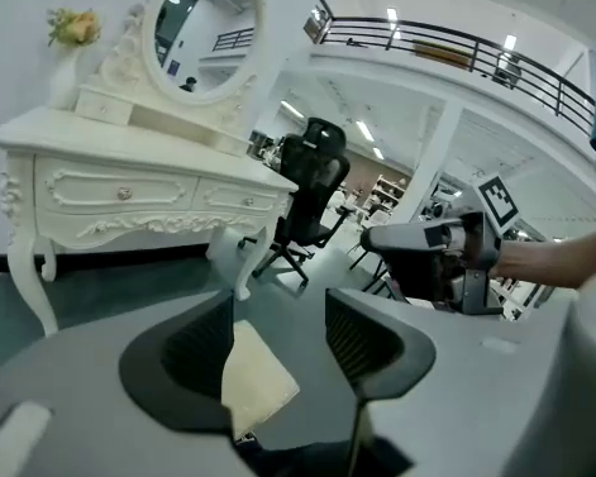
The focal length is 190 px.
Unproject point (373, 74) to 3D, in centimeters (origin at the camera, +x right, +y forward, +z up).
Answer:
(114.3, 199.5, 224.3)

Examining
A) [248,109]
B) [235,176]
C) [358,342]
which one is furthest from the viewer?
[248,109]

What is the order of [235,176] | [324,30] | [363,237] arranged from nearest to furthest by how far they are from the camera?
[363,237], [235,176], [324,30]

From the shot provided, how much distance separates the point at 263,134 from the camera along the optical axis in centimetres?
411.7

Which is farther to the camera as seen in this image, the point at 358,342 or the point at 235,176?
the point at 235,176

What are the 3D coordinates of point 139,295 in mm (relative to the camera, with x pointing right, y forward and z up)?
(-783, 788, -324)

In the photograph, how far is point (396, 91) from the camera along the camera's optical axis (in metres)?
2.103

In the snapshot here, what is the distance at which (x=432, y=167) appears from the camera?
192.1 centimetres

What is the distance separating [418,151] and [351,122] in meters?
1.784

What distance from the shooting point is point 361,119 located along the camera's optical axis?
3905mm

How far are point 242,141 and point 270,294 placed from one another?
3.332 feet

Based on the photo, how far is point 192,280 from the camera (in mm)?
1069

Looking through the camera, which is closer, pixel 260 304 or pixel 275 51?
pixel 275 51

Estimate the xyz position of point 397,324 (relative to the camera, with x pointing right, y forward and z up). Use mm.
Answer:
(43, 77, -38)

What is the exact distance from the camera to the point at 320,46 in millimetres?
2204

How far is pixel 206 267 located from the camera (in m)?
1.215

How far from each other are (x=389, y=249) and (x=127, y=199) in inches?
20.03

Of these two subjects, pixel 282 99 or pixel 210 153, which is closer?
pixel 210 153

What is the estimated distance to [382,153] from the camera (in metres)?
4.561

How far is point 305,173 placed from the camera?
1.110 m

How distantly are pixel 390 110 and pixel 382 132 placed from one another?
987 millimetres

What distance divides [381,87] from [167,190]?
3.196m

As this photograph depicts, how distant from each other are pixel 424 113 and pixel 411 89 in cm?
79.5
